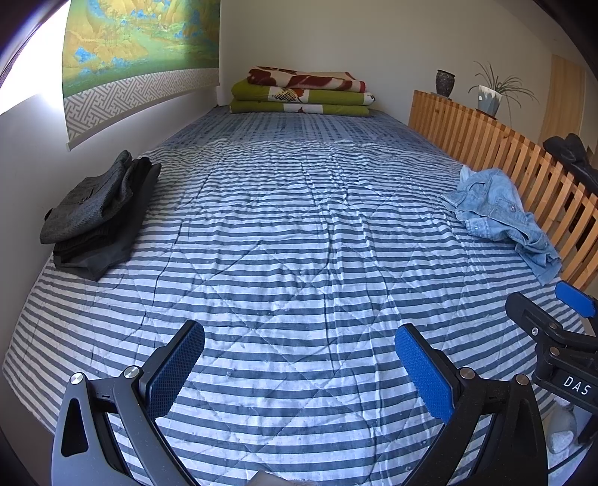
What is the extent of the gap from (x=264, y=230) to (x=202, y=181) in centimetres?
27.2

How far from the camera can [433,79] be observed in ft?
4.178

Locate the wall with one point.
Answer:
(37, 150)

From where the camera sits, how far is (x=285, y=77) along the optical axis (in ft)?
3.530

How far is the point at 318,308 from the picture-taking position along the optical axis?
0.294 metres

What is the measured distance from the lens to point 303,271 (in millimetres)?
335

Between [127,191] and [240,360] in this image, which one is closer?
[240,360]

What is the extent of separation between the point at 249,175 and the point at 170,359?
538 mm

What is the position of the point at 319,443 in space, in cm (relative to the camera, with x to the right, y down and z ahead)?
(2.1, 19.1, 17.5)

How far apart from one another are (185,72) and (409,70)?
164.7cm

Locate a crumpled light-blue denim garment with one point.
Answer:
[497, 213]

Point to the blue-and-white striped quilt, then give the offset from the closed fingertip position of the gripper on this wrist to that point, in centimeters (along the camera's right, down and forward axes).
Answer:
[299,224], offset (0.1, -8.7, 27.6)

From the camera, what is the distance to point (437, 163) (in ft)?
2.330

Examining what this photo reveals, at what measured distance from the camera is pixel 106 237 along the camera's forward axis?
323mm

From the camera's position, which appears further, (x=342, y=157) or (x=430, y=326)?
(x=342, y=157)

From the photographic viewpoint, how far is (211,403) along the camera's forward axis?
199 mm

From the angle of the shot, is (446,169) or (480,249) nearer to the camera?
(480,249)

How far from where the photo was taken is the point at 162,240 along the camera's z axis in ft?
1.227

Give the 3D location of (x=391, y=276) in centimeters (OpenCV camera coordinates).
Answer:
(14.1, 3.4, 33.3)

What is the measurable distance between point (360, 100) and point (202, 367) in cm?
149.7
